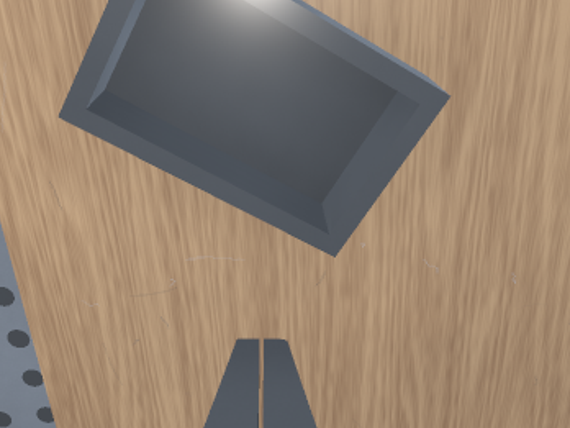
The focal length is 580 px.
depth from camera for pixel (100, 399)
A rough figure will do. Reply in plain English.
In this image, the depth of pixel (100, 399) is roughly 29 centimetres.
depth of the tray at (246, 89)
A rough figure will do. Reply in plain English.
Relative to the camera, the tray at (246, 89) sits at a depth of 22 centimetres.
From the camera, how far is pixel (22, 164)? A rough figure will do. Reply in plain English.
Seen from the camera, pixel (22, 164) lies at a depth of 23 centimetres.
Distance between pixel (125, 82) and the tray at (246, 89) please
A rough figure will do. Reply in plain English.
The Euclidean distance from pixel (125, 82) to the tray at (246, 89) measures 5 centimetres.
